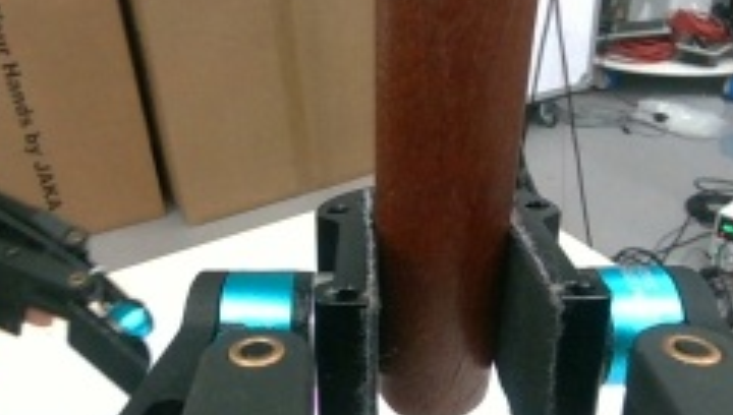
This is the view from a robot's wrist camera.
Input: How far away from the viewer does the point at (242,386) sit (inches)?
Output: Close to 2.4 in.
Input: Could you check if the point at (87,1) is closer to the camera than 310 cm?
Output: yes
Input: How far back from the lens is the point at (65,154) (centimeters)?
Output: Around 182.1 cm.
